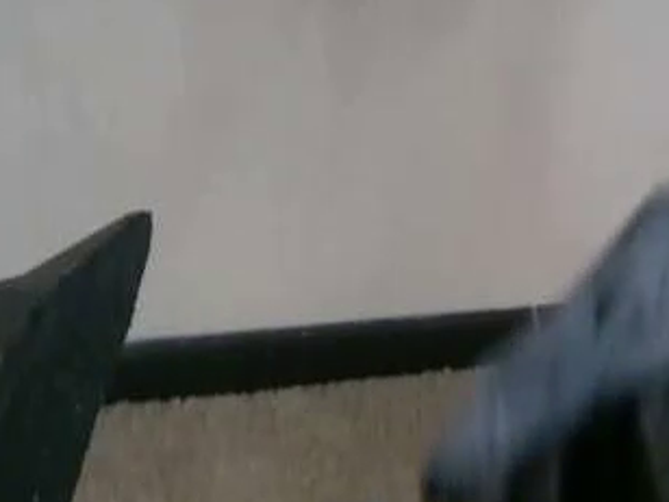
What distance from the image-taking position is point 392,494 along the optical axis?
1.966 feet

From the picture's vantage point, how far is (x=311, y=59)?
1.633 feet

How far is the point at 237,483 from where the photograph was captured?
579 millimetres

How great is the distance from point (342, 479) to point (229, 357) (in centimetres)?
12.5

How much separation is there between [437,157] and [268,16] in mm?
174

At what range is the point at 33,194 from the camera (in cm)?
49.5

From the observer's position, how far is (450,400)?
671 mm

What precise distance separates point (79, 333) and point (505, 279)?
597 millimetres

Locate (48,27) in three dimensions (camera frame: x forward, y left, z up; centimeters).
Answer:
(43.9, 17.5, 10.3)

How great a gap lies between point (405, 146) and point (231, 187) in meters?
0.138

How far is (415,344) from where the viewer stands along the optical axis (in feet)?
2.194

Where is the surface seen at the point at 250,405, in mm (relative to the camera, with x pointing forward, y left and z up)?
(628, 72, -103)

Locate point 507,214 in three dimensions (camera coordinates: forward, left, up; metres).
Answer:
(0.624, -0.157, 0.024)

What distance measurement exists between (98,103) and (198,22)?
7.8cm

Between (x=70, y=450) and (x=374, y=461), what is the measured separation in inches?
20.97

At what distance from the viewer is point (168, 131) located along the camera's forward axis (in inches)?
19.58

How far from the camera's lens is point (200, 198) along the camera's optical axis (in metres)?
0.532

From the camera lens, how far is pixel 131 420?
59.7 centimetres
